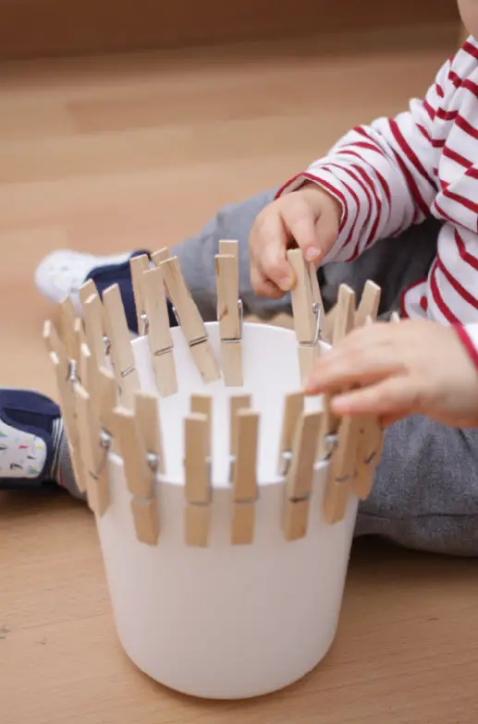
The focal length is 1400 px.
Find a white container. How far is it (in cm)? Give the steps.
Location: (222, 581)
Edge pixels: (216, 323), (225, 697)
Apparent size = √((225 - 216)² + (697 - 323)²) = 374 px
Actual size ≈ 17.5 cm
Depth = focal length · actual size / apparent size = 1400 · 17.5 / 374 = 65.5 cm
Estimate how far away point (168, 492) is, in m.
0.602
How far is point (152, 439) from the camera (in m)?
0.592
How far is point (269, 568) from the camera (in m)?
0.628
